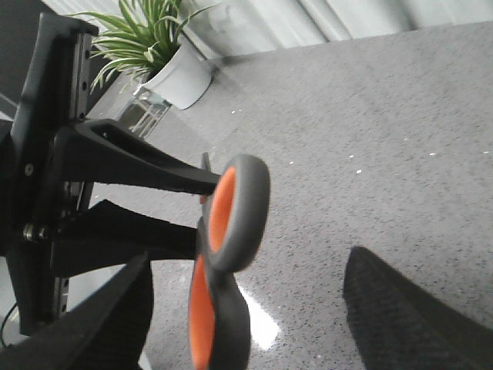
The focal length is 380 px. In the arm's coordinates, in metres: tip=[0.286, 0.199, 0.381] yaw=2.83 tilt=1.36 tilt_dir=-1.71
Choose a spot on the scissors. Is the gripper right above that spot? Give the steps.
Scissors: pixel (232, 223)
Going straight down, the gripper lands at: (251, 279)
Offset right in the image ~ 0.006 m (measured in the arm's xy plane; from this camera angle, the point appears left of the landing spot)
Offset up in the image ~ 0.008 m
Image right, in the arm's axes = (cos(yaw), sin(yaw)) = (cos(2.83), sin(2.83)) = (-0.952, 0.307)
Image up, in the arm's axes = (-sin(yaw), cos(yaw)) = (-0.307, -0.952)
Move = offset right * image right + offset up * image up = 0.006 * (-0.952, 0.307) + 0.008 * (-0.307, -0.952) = (-0.008, -0.006) m
Goal = tip + move = (0.286, 0.199) + (-0.008, -0.006) = (0.278, 0.193) m
Length of the move = sqrt((-0.008)**2 + (-0.006)**2) = 0.010 m
Lined up (within 0.02 m)? 0.010 < 0.02, so yes
